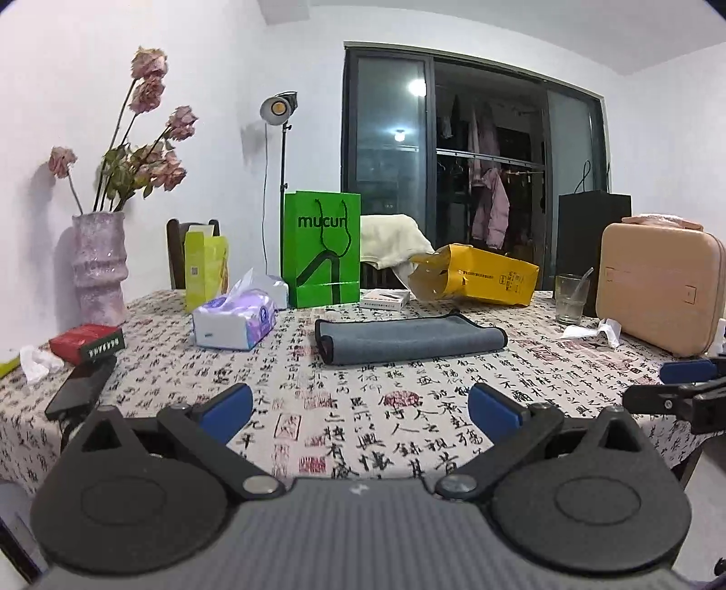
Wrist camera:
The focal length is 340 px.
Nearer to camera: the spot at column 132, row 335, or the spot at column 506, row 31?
spot at column 132, row 335

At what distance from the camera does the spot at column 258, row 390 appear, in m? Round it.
0.4

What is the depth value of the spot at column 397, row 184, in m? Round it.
2.3

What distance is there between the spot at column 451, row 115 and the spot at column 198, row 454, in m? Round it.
3.9

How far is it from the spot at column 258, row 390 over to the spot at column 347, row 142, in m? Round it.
2.2

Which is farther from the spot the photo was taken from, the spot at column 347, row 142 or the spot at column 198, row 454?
spot at column 347, row 142

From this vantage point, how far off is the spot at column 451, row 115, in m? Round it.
3.2

